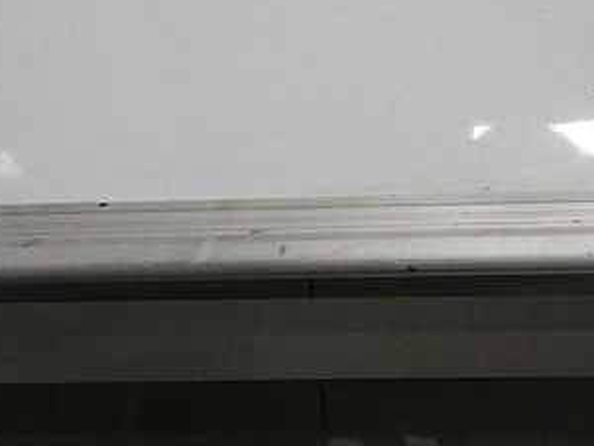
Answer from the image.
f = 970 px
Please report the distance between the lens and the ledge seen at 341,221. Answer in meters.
0.258
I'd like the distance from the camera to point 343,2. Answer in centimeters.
25.7
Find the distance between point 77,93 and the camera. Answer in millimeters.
269
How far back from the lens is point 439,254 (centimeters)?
25.1
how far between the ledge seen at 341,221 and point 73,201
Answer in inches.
2.9
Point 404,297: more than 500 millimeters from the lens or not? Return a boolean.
False
